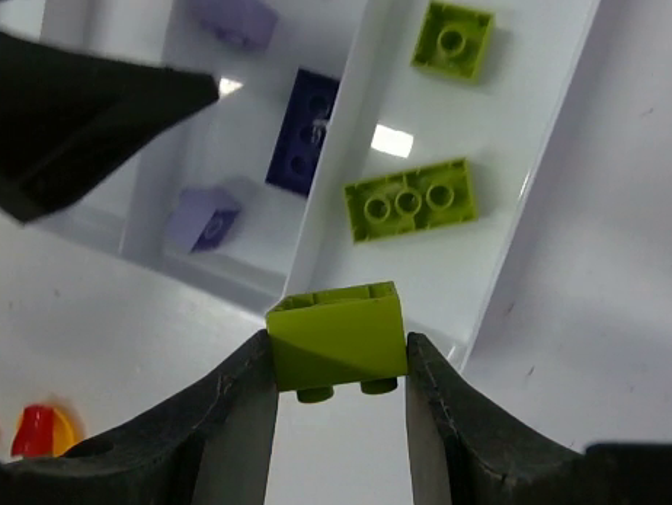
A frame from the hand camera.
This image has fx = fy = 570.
Prompt: I want to know how far point (x=431, y=312) is from the camera. Reply in plain English.
Response: Roughly 30.6 cm.

Prompt: I want to know how far point (x=640, y=411) is from the camera. Reply in plain English.
Response: Roughly 27.9 cm.

Prompt: I want to know how far point (x=515, y=300) is from the camera. Reply in plain English.
Response: Roughly 29.3 cm.

